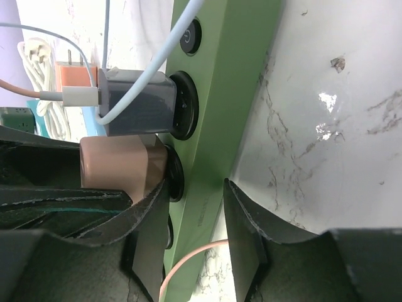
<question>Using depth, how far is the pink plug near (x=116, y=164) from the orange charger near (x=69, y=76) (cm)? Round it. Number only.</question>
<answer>20</answer>
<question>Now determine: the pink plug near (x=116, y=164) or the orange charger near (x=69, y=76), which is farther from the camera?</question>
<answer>orange charger</answer>
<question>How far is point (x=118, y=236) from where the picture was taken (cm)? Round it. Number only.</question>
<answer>7</answer>
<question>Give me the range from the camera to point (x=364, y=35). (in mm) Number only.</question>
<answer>91</answer>
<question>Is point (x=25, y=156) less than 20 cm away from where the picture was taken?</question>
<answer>yes</answer>
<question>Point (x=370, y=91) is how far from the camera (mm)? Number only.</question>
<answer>93</answer>
